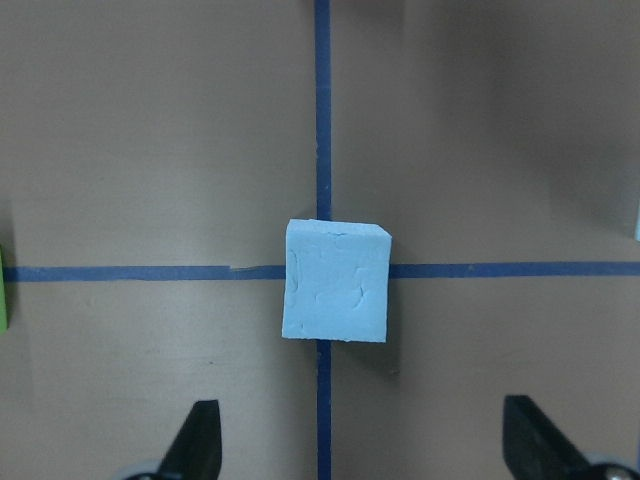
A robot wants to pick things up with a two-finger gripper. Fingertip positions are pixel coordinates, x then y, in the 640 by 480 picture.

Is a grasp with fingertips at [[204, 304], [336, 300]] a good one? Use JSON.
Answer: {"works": false, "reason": "finger_hits_object"}

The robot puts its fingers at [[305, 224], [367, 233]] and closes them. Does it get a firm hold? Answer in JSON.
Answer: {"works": false, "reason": "too_narrow"}

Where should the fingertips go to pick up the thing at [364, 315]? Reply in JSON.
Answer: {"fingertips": [[270, 273], [396, 277]]}

